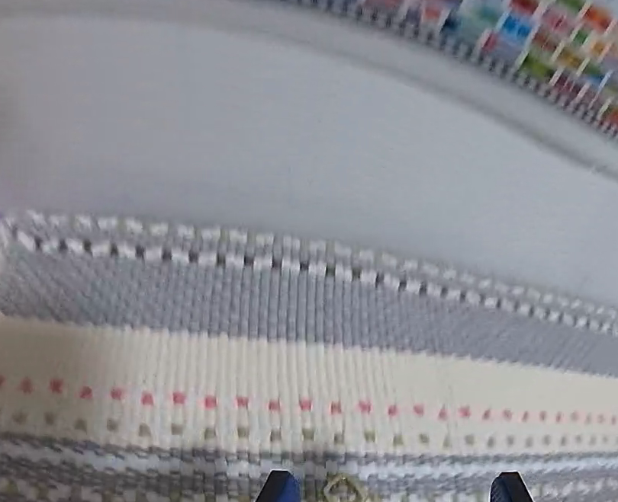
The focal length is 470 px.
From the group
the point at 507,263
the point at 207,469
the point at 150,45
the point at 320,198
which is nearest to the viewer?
the point at 207,469

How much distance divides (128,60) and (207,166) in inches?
2.64

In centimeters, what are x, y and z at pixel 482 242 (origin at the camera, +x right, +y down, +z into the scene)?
(10.1, -0.7, 26.5)

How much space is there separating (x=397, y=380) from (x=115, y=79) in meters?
0.191

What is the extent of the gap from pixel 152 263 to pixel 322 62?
115mm

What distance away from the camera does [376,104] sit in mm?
210

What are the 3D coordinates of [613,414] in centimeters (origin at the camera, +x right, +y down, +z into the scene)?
(18.6, 9.4, 23.1)

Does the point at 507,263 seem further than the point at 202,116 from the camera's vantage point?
Yes

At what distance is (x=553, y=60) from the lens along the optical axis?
19.0 centimetres

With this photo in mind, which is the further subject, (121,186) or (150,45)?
(121,186)

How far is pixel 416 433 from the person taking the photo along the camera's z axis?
0.620 feet

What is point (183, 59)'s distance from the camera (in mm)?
192

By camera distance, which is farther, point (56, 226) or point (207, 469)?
point (56, 226)

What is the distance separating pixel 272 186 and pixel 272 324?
0.232 feet

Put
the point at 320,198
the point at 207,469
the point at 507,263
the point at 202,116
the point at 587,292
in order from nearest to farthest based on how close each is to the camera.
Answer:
the point at 207,469
the point at 202,116
the point at 320,198
the point at 507,263
the point at 587,292

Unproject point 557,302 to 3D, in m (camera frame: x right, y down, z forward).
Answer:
(0.161, 0.029, 0.275)

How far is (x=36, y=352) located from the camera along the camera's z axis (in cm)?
16.8

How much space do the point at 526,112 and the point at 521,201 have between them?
5.7 centimetres

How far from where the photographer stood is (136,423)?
0.532 ft

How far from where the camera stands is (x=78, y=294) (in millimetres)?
191

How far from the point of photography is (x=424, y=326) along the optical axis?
0.230 m

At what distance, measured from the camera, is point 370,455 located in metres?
0.176

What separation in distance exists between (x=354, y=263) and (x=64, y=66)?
17.6 centimetres
